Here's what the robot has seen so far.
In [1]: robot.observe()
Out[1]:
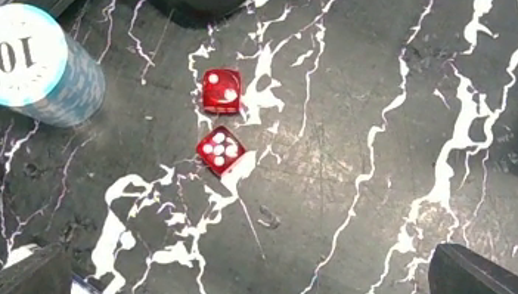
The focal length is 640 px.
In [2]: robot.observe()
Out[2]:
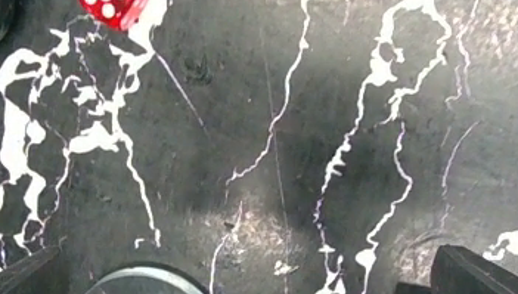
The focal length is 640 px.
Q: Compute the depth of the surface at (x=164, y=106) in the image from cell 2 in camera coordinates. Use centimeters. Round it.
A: 24 centimetres or so.
